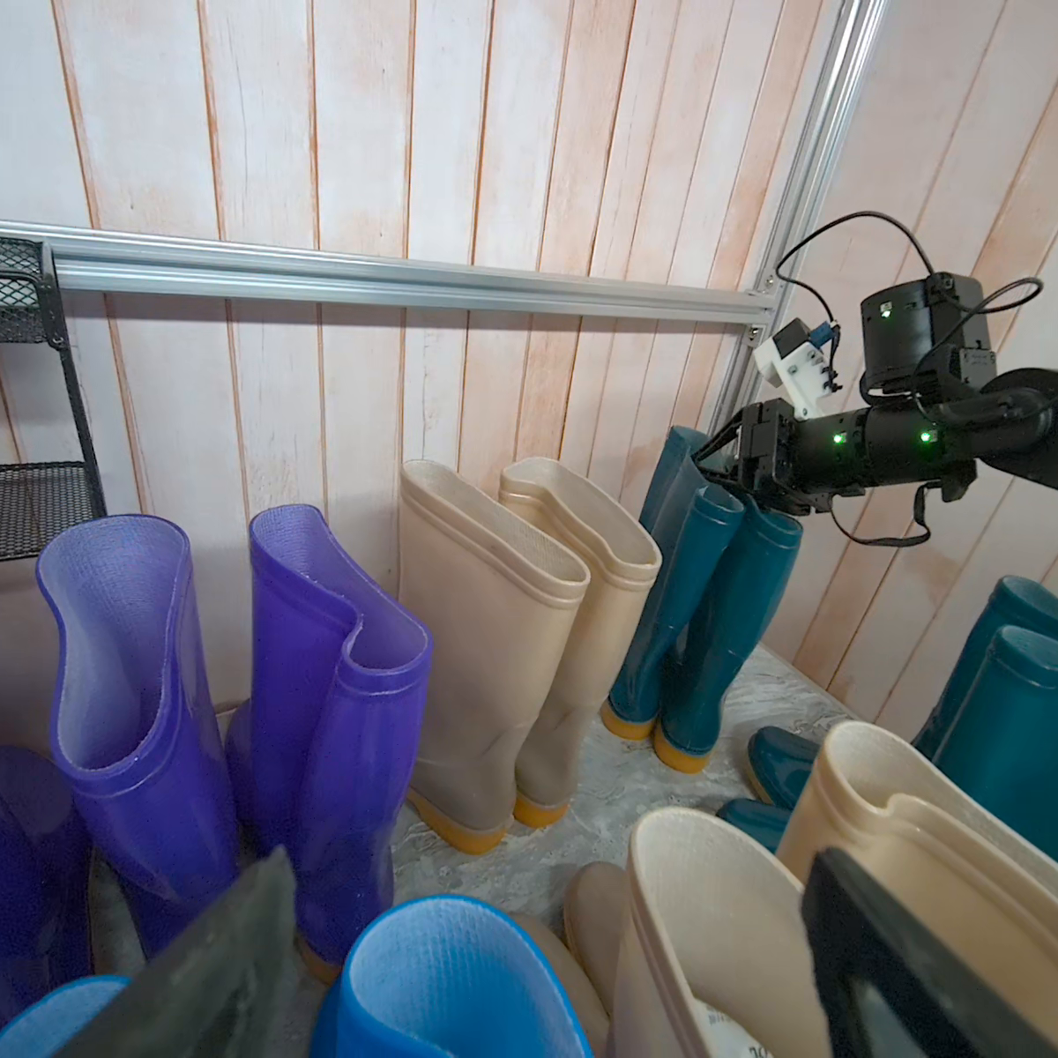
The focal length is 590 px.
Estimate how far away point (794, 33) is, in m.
0.611
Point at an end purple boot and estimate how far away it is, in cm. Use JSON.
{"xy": [326, 729], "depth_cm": 27.7}
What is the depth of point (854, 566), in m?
0.743
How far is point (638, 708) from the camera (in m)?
0.555
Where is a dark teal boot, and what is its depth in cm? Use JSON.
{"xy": [743, 592], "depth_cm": 46.8}
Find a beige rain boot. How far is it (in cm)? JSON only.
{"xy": [490, 582], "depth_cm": 36.9}
